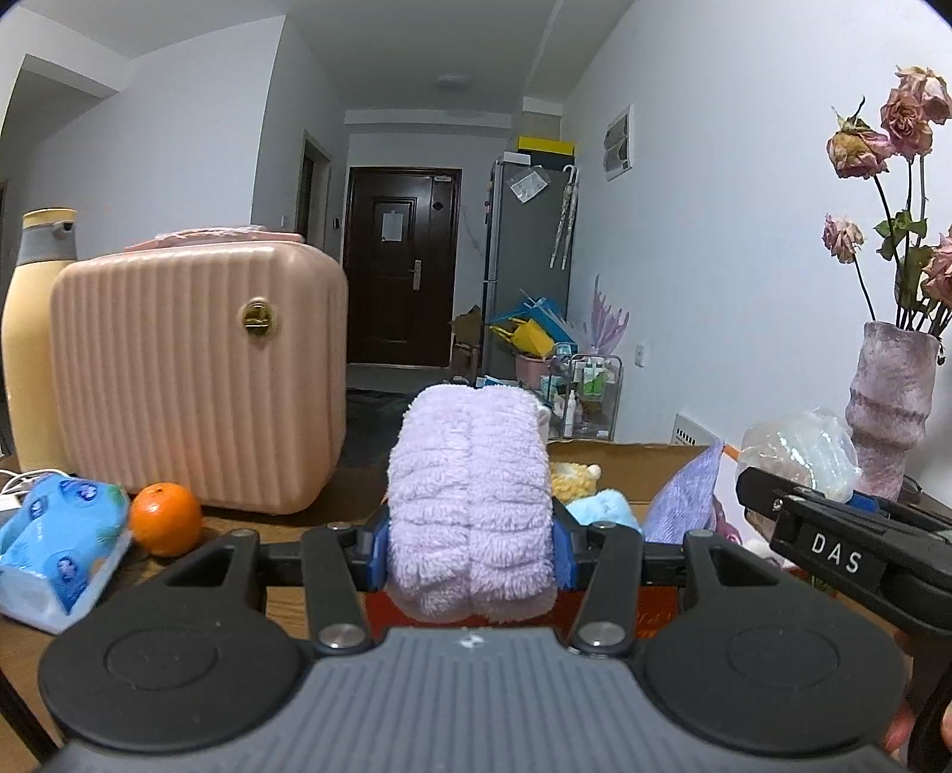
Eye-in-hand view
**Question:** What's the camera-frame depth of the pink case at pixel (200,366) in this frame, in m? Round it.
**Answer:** About 0.31 m.

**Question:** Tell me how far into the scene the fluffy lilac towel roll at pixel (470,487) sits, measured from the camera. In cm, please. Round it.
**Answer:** About 13 cm.

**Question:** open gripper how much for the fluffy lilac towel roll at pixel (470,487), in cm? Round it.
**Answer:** About 5 cm.

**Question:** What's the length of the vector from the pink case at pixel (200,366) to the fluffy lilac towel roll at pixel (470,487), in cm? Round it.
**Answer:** About 29 cm.

